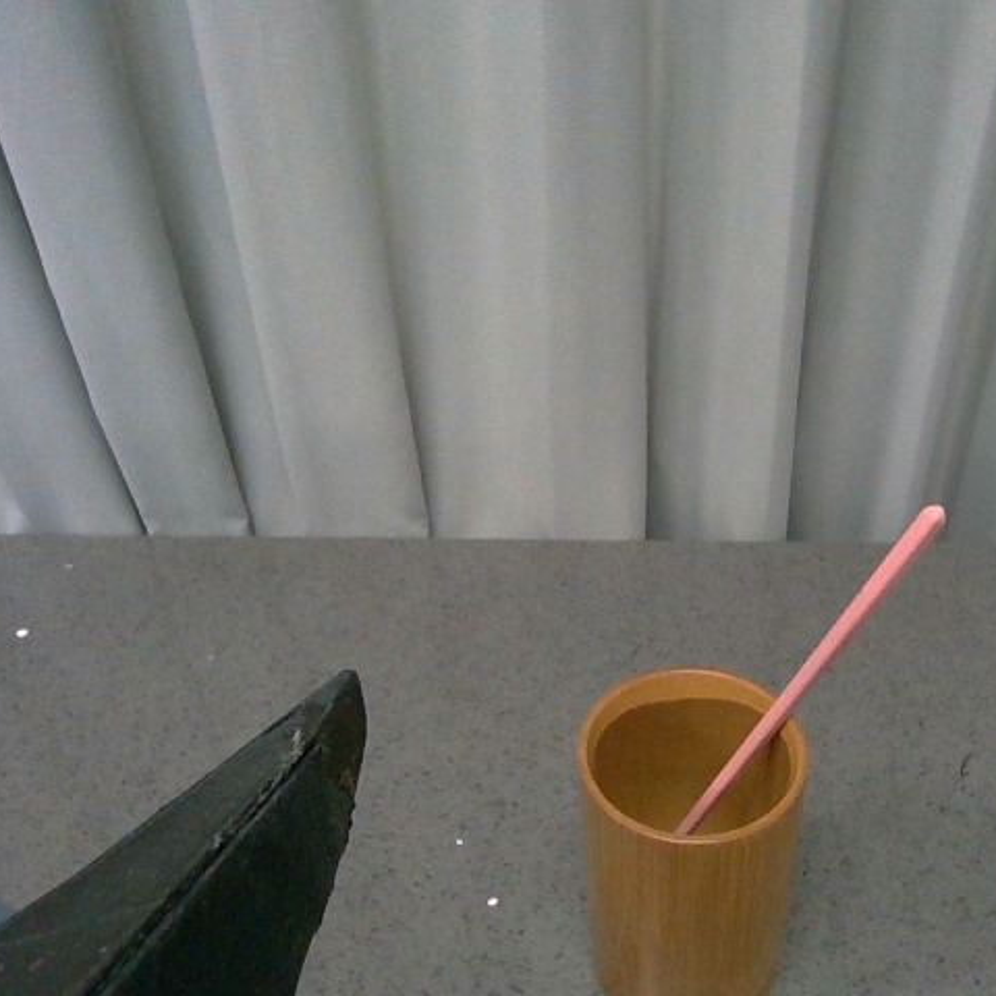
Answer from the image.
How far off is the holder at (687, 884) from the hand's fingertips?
~20.6 cm
